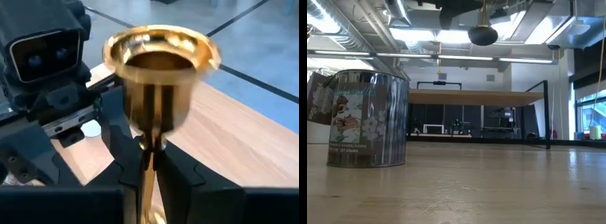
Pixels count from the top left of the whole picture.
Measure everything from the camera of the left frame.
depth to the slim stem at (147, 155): 9 cm
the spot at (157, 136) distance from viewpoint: 9 cm
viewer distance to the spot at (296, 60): 203 cm
